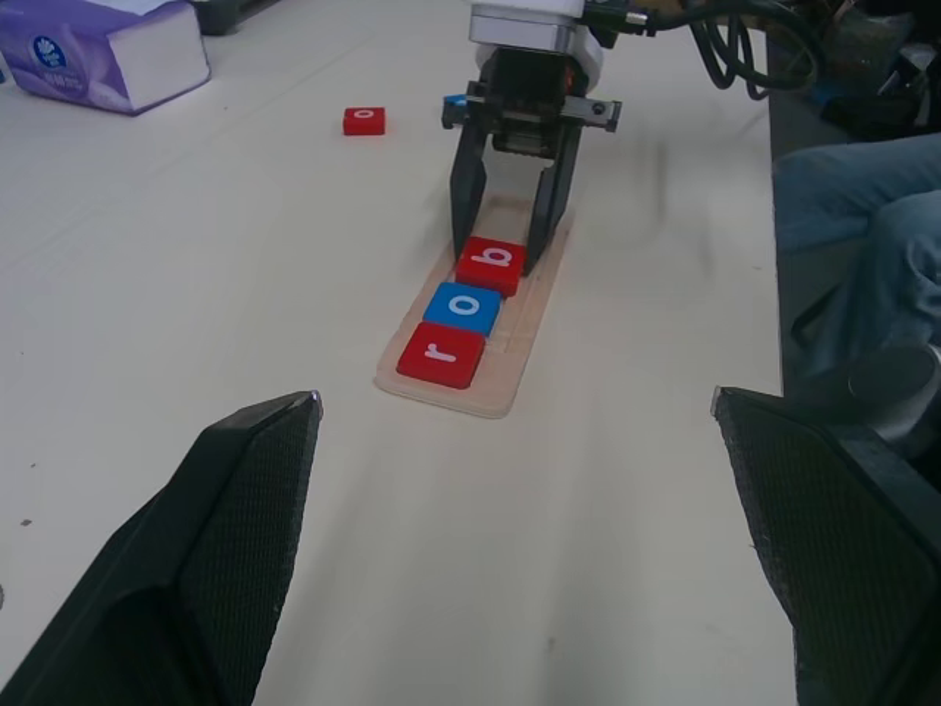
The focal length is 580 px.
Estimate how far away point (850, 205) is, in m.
0.915
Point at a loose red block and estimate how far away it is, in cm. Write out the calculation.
Position in the image: (363, 122)
Edges: (343, 121), (385, 121)
Apparent size = 385 - 343 = 42 px
Actual size ~ 2.7 cm
Depth = focal length * actual size / apparent size = 580 * 2.7 / 42 = 37.3 cm
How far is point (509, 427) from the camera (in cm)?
20.7
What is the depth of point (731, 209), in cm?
32.2
